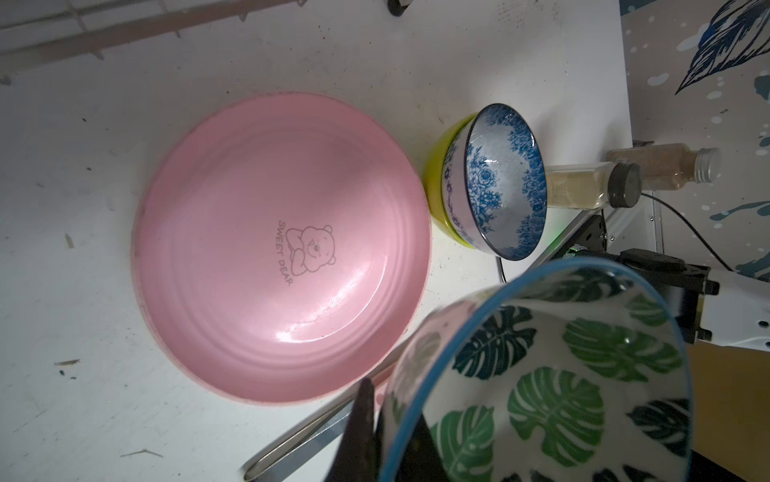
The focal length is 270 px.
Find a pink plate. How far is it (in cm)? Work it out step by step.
Position in the image: (282, 231)
Edges: (152, 182), (412, 315)
Size in the image = sqrt((412 - 152)^2 + (315 - 182)^2) = 292 px
True size ≈ 19.6 cm
Distance from the camera = focal length * true size / size in the image = 270 * 19.6 / 292 = 18.1 cm
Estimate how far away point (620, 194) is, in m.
0.27
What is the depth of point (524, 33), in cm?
31.8
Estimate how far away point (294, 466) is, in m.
0.24
